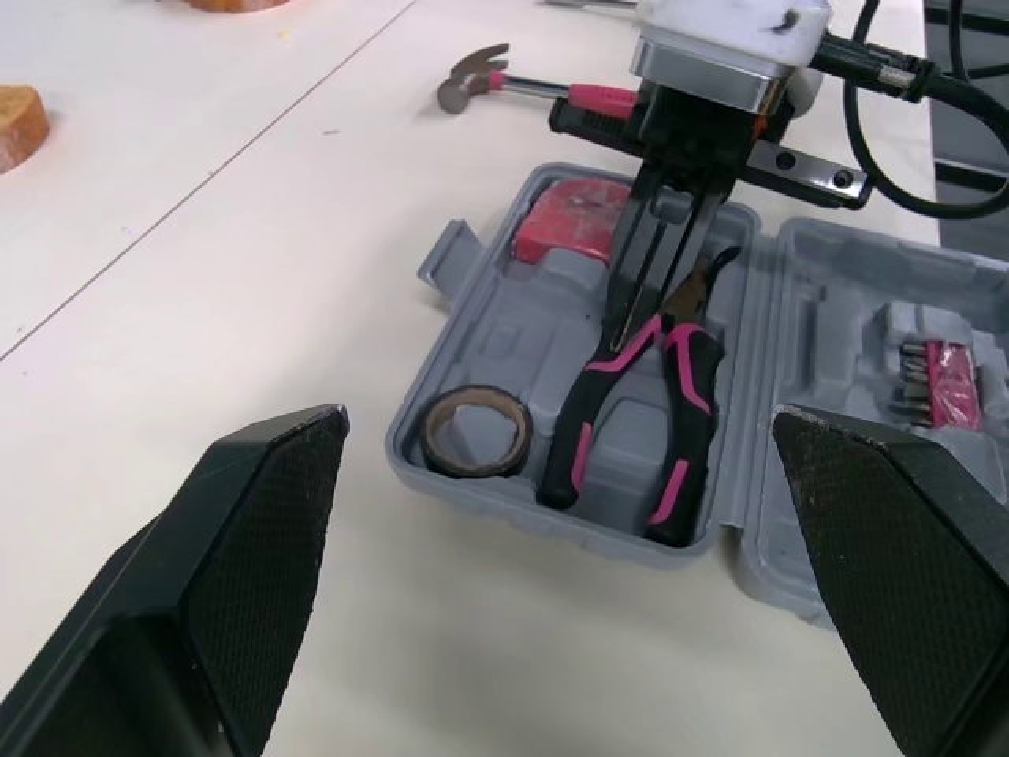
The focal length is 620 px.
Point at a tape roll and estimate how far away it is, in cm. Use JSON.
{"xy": [475, 395], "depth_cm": 24.5}
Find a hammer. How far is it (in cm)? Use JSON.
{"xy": [478, 74], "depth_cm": 40.3}
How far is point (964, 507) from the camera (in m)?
0.065
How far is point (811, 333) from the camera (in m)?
0.271
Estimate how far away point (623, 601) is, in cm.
20.5
